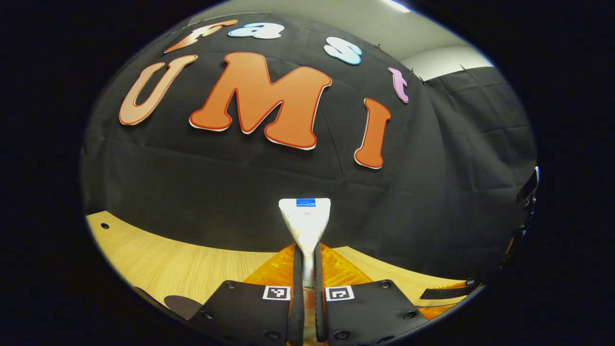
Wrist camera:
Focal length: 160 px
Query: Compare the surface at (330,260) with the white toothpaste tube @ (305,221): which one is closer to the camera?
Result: surface at (330,260)
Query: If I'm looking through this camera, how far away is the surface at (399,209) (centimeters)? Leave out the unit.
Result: 61.9
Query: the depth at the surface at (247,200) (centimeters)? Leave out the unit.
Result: 40.6
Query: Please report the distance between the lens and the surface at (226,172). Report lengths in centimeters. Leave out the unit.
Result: 37.0
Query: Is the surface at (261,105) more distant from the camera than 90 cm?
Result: No.
